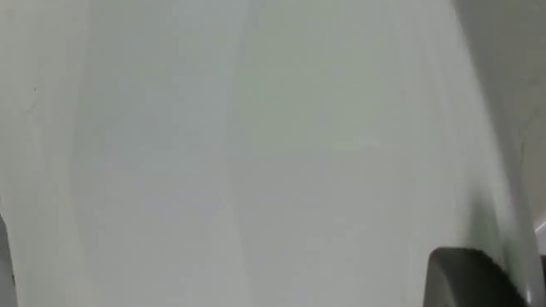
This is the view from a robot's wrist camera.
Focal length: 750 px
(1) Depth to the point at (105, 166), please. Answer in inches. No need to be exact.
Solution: Approximately 11 in
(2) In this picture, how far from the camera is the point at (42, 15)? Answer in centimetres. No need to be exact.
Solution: Approximately 29 cm
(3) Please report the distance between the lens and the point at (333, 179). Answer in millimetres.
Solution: Approximately 218 mm
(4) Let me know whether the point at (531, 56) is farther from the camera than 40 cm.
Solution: No
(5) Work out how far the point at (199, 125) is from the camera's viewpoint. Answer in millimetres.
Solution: Approximately 249 mm
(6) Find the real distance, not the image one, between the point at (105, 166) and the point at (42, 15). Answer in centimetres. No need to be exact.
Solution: Approximately 7 cm
